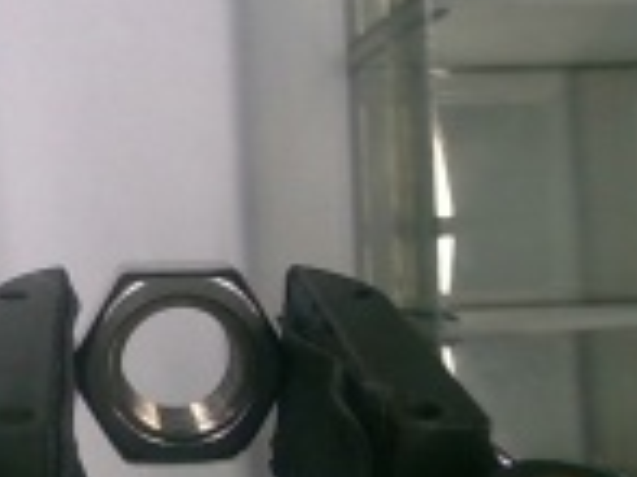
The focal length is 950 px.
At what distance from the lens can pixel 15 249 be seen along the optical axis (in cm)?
16.9

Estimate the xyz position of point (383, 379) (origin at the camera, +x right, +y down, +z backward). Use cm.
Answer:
(0.5, 1.2, -8.0)

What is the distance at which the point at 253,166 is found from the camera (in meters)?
0.182

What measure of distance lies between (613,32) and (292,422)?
110 mm

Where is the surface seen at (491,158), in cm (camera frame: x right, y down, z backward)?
(3.2, -1.5, -19.4)

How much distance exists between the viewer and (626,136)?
0.663 ft

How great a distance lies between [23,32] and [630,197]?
0.122 meters

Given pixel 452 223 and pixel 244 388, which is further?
pixel 452 223

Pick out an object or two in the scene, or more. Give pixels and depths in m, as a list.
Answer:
- nut [175,362]: 0.177 m

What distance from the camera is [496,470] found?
0.076 meters

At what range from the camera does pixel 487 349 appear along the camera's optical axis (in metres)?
0.194

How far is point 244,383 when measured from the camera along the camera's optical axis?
8.7 centimetres

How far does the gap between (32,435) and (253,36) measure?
12.7cm

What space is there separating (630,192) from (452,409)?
0.449ft

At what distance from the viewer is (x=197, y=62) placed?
0.179 metres

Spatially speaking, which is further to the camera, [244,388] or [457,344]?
[457,344]

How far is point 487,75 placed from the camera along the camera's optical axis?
194 mm

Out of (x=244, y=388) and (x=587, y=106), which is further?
(x=587, y=106)
